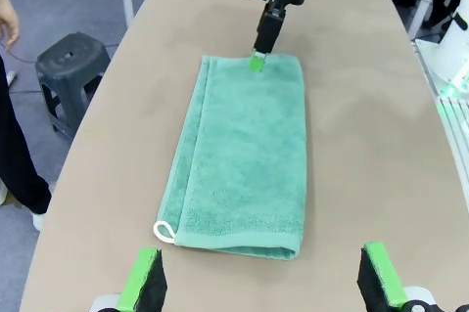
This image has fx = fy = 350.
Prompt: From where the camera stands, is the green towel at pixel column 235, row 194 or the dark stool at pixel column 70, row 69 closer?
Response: The green towel

